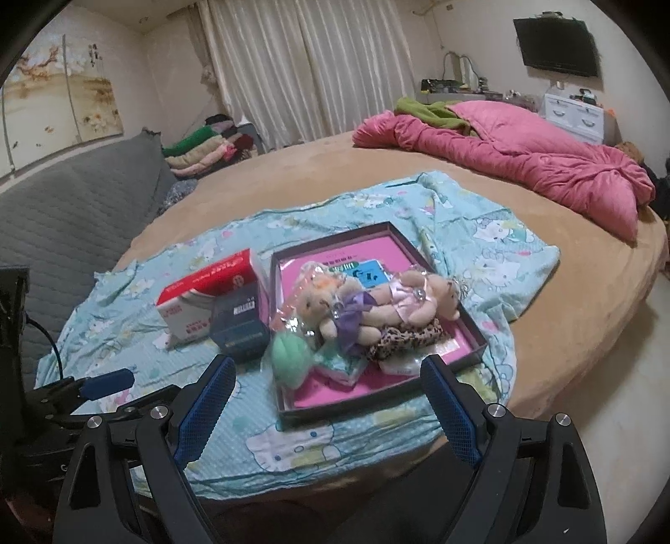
* **the spot at pixel (275, 205) compared to the spot at pixel (552, 324), nearer:** spot at pixel (552, 324)
* **the spot at pixel (424, 340) compared to the spot at pixel (390, 188), nearer:** spot at pixel (424, 340)
* **the spot at pixel (218, 231) compared to the spot at pixel (360, 105), nearer:** spot at pixel (218, 231)
* **the spot at pixel (237, 381) depth (cm):** 30.6
* **direct distance the spot at pixel (390, 188)–the spot at pixel (552, 324) (cm):** 53.6
